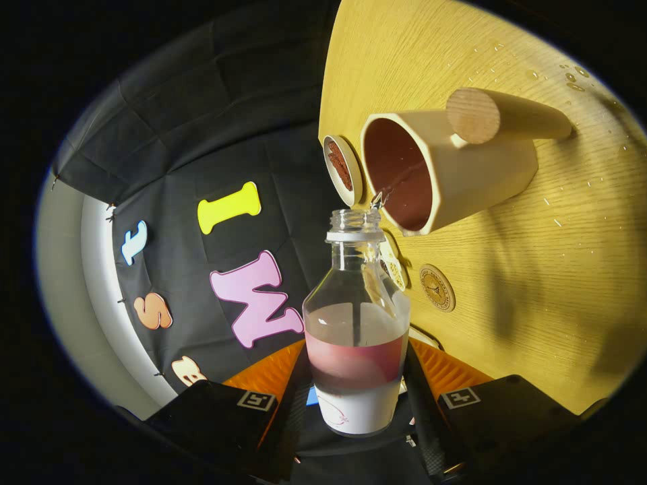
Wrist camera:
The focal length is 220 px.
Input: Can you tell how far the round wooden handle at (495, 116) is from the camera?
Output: ~2.8 centimetres
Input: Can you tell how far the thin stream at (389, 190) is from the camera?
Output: ~11.3 centimetres
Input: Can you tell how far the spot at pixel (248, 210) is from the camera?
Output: ~84.7 centimetres
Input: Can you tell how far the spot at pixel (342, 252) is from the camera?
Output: ~10.8 centimetres
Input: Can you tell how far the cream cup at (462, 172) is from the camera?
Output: ~5.8 centimetres
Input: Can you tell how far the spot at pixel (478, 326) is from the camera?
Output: ~22.6 centimetres
